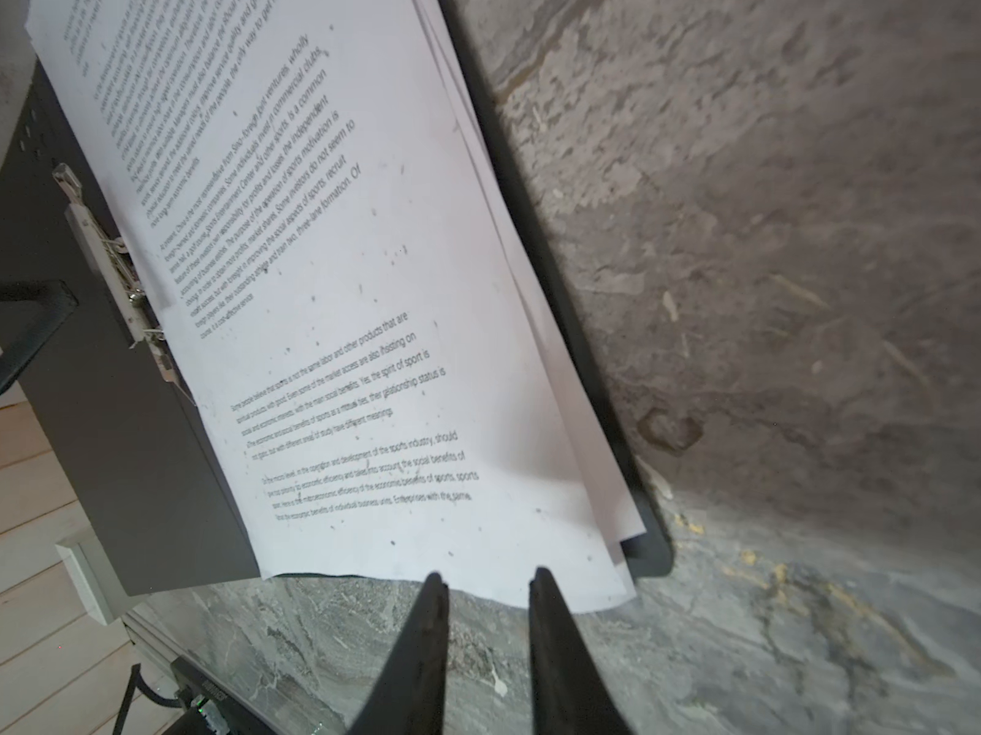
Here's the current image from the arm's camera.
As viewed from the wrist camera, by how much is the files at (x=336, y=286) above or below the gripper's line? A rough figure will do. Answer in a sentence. To line the gripper up with the files at (x=336, y=286) in its own frame, it must move 2 inches up.
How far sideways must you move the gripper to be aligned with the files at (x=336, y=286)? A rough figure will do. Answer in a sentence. The left-right offset of the files at (x=336, y=286) with respect to the end effector is 2 inches to the left.
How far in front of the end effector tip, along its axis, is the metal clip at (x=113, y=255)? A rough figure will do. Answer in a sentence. The fingertips would come level with the metal clip at (x=113, y=255) after a forward move of 7 inches.
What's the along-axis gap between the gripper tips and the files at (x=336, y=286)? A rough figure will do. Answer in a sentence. The forward offset of the files at (x=336, y=286) from the gripper's fingertips along the gripper's pointing direction is 3 inches.
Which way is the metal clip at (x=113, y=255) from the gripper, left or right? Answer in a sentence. To reach the metal clip at (x=113, y=255), the hand has to go left.
